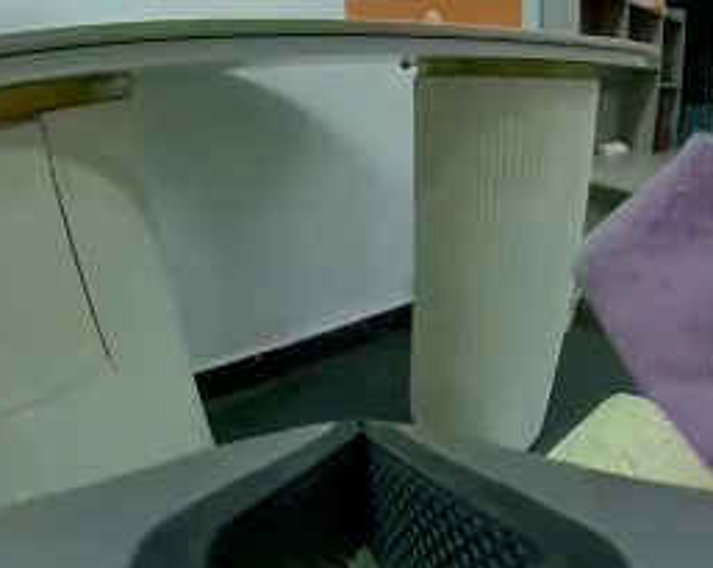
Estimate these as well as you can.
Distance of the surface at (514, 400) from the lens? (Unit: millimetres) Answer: The camera is 724 millimetres from the surface at (514, 400).
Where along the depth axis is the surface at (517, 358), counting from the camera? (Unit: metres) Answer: I'd estimate 0.679 metres.
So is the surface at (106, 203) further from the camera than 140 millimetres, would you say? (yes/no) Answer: Yes
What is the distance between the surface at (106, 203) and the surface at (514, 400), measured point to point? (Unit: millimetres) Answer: About 693 millimetres, straight-line.
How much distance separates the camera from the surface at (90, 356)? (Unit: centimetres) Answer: Approximately 35.0 centimetres.
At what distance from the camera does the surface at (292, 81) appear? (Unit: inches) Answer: Its depth is about 31.0 inches.
